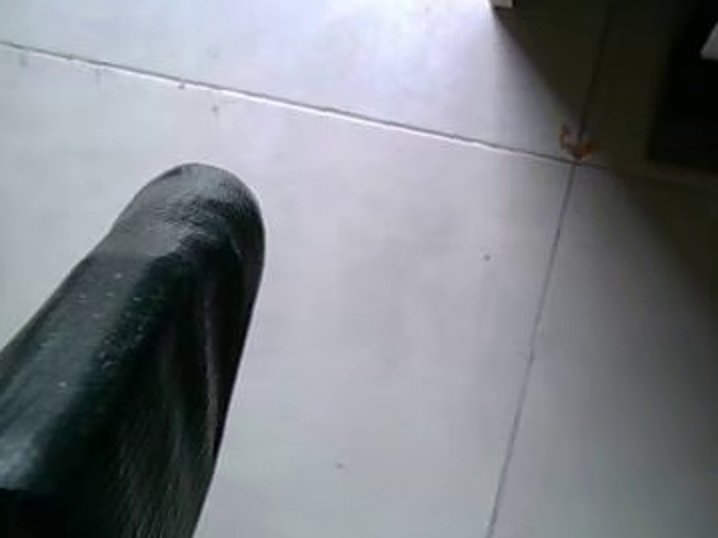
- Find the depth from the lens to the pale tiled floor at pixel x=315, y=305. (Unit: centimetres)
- roughly 63.9 centimetres
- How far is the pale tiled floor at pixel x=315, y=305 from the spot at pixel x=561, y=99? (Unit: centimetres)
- roughly 24.6 centimetres
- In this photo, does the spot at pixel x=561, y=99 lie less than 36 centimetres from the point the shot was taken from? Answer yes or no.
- no
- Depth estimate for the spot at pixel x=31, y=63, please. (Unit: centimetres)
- roughly 70.8 centimetres
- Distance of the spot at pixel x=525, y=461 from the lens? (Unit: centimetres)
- roughly 59.1 centimetres
